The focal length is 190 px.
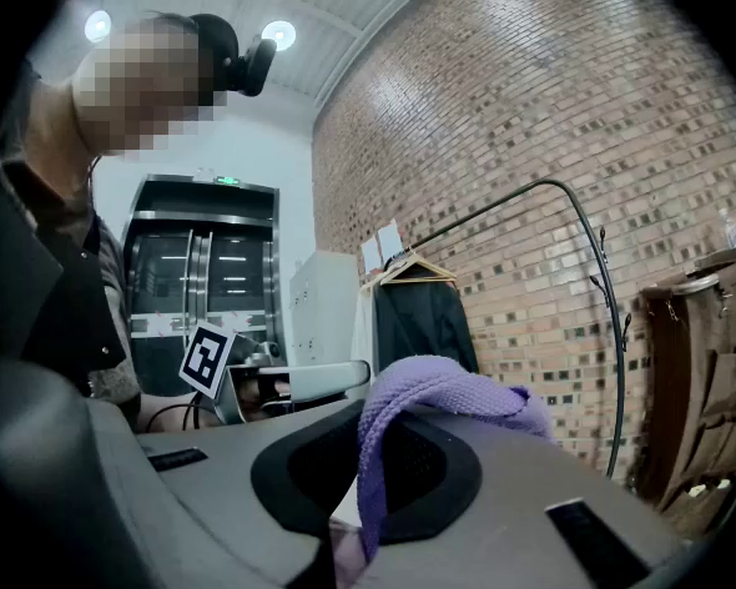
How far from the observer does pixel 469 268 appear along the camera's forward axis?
0.95 meters

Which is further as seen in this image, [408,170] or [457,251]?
[408,170]

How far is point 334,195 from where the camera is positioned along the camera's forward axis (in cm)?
211.7

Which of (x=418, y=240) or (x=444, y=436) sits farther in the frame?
(x=418, y=240)

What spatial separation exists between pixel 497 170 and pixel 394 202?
0.77 meters

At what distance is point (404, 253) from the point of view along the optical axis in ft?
3.46

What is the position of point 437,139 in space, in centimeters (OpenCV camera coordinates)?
(46.7, -107.3, 103.8)

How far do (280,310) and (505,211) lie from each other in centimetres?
223.7

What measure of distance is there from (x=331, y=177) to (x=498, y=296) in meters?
2.35

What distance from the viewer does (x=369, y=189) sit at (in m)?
1.61

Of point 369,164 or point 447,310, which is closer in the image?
point 447,310

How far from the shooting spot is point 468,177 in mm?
912

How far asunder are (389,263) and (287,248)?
169.1cm

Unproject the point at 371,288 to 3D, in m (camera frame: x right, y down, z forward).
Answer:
(0.016, -0.029, 0.972)

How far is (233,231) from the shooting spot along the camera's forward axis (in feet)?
6.78

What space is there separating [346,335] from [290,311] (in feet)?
3.20

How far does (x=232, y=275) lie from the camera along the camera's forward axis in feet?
6.51

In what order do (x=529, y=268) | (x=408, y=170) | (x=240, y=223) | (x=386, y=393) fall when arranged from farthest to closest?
(x=240, y=223)
(x=408, y=170)
(x=529, y=268)
(x=386, y=393)

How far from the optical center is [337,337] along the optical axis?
4.853 feet

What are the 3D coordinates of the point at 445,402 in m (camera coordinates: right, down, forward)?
(0.038, 0.053, 0.081)

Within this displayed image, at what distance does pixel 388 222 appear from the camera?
56.51 inches

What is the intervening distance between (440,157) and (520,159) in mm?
515

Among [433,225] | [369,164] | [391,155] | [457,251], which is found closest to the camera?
[457,251]
